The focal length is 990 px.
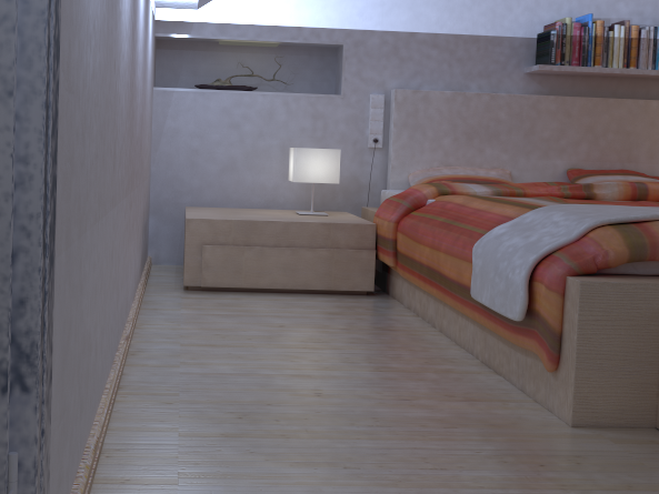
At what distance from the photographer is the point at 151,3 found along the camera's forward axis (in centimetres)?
456

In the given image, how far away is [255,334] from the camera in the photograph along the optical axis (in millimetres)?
3428

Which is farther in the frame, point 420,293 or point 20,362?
point 420,293

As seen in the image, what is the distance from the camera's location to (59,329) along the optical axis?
56.2 inches

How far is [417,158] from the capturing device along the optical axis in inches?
209

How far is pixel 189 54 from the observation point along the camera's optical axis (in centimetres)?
548

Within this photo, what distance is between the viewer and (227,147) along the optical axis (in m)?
5.26

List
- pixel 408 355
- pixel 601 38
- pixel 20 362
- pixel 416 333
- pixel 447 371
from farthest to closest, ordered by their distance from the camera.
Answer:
pixel 601 38 → pixel 416 333 → pixel 408 355 → pixel 447 371 → pixel 20 362

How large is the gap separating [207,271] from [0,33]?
10.7 ft

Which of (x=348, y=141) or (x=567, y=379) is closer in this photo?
(x=567, y=379)

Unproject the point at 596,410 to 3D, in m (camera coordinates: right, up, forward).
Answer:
(0.64, -0.40, 2.46)

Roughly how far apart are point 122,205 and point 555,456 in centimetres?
140

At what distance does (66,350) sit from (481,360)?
6.17 ft

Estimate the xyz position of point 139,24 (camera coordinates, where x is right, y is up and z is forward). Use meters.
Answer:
(-0.68, 0.80, 3.48)

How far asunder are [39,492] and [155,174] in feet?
13.4

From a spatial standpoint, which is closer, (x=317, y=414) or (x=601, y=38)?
(x=317, y=414)

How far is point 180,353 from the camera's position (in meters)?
3.05

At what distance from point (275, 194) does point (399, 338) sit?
6.55ft

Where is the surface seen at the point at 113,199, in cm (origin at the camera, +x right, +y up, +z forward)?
(-55, 12, 248)

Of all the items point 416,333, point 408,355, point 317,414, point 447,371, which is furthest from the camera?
point 416,333

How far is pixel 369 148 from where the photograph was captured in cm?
538

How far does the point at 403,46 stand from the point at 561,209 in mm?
2602

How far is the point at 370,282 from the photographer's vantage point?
448 cm
